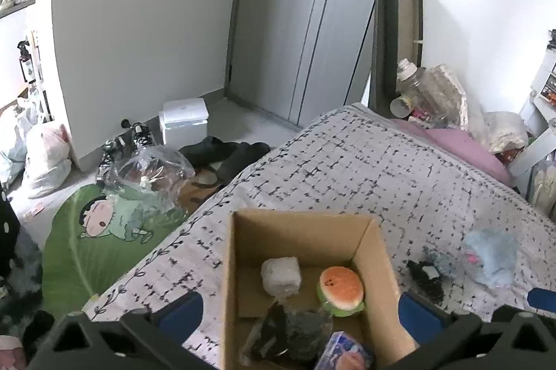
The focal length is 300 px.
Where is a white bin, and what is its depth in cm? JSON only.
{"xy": [186, 122], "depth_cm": 112.5}
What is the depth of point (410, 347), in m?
0.223
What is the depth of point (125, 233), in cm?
86.1
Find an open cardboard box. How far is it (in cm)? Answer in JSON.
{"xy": [370, 252], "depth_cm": 31.6}
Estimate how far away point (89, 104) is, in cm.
88.0
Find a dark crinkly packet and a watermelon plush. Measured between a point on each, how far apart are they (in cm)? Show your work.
Dark crinkly packet: at (294, 334), depth ~ 27.8 cm
Watermelon plush: at (342, 286), depth ~ 31.6 cm
Gap across the image ~ 6.5 cm
Depth gap = 31.6 - 27.8 = 3.8 cm
Distance = sqrt(gap across the image**2 + depth gap**2) = sqrt(6.5**2 + 3.8**2) = 7.5 cm
